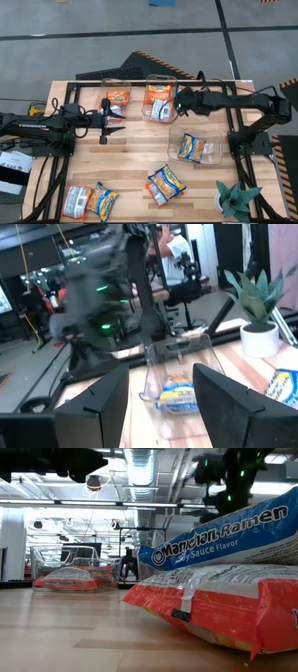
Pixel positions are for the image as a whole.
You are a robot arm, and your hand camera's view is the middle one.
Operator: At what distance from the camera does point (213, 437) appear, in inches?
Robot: 3.2 inches.
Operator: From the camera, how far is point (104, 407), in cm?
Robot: 6.1 centimetres.
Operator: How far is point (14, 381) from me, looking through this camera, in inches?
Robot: 105.9 inches.
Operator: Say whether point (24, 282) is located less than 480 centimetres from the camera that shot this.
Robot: Yes.
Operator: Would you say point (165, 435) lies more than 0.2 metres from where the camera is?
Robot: Yes.
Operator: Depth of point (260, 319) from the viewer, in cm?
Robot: 56.2 centimetres.
